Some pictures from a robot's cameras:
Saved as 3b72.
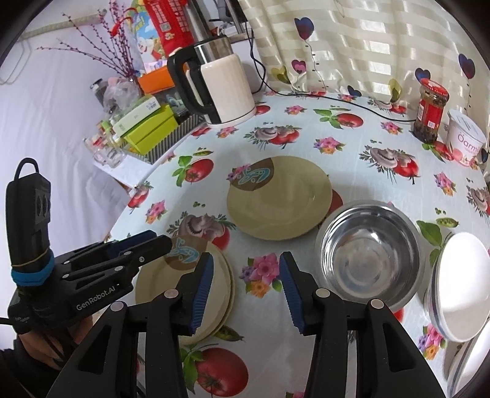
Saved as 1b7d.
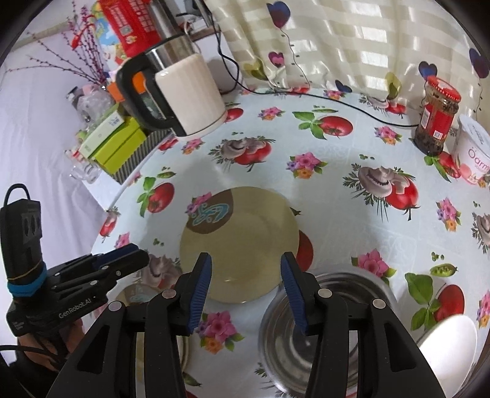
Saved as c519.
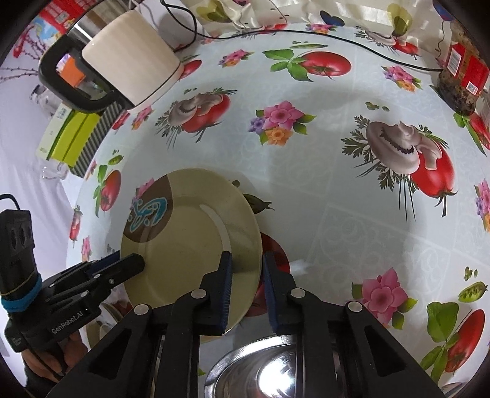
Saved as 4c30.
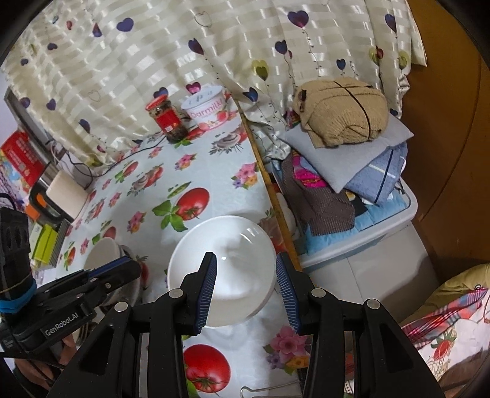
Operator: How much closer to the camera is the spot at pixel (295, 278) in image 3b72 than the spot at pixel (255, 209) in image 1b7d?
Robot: 6.0 in
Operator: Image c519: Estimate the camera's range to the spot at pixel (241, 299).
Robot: 4.4 in
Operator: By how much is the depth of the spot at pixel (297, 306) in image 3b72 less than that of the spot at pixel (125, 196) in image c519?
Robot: 5.6 in
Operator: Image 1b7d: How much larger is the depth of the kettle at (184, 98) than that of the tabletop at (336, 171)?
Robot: 2.9 in
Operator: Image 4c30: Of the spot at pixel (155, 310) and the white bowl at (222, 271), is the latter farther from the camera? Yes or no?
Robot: yes
